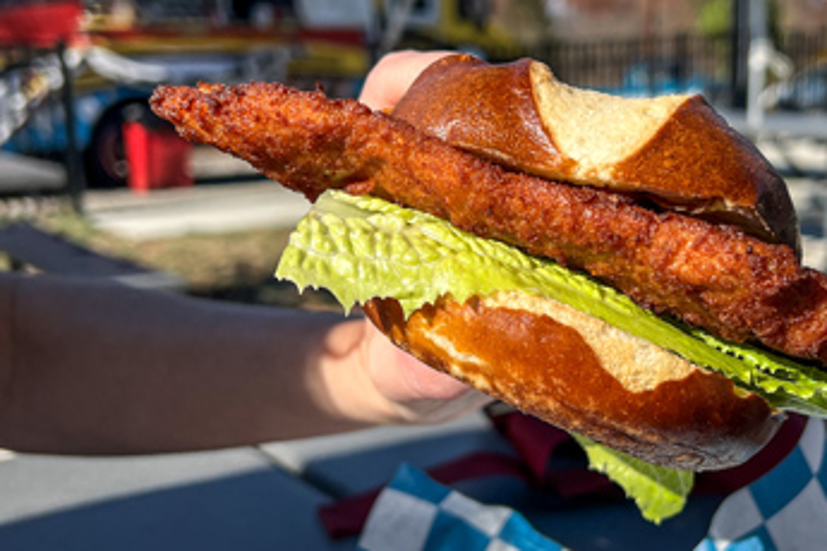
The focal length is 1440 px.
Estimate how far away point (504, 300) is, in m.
0.424
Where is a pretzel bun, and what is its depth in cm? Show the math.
Pixel: (586, 379)
Edge pixels: (370, 303), (768, 437)
Size in the image = sqrt((768 - 370)^2 + (437 - 303)^2) = 420 px
True size ≈ 12.2 cm
Distance = focal length * true size / size in the image = 1440 * 12.2 / 420 = 41.8 cm
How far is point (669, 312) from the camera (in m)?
0.435
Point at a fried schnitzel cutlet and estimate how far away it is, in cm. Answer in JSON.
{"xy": [569, 228], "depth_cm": 42.0}
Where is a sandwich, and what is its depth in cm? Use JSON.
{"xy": [576, 257], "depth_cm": 42.8}
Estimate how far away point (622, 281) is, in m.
0.430
